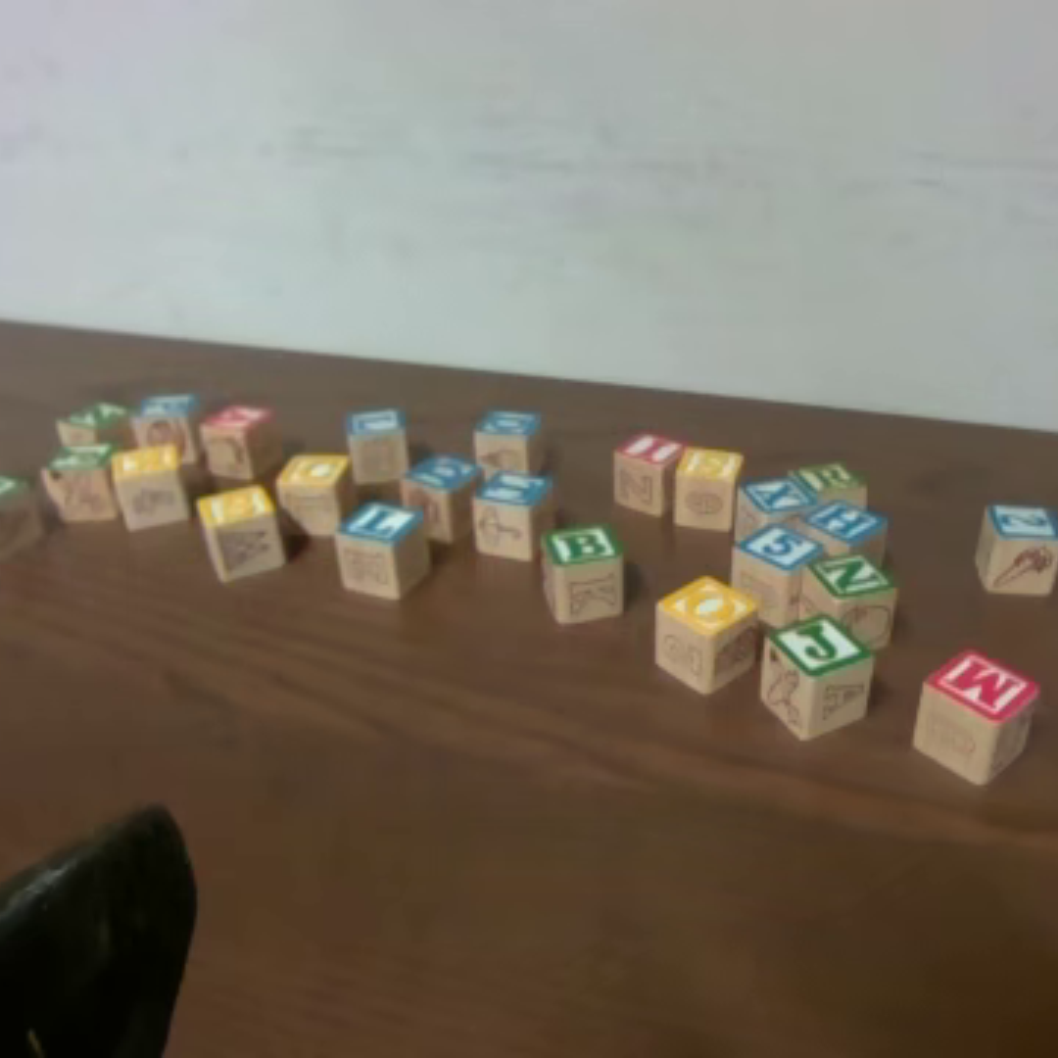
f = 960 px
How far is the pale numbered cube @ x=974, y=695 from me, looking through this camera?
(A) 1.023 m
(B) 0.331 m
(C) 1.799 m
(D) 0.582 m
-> (B)
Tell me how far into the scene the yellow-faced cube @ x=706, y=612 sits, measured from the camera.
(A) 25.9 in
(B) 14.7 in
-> (B)
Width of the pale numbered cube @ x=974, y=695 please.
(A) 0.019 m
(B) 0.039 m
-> (B)
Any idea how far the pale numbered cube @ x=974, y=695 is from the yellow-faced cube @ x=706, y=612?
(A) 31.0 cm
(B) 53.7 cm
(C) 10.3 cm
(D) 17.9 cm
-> (C)
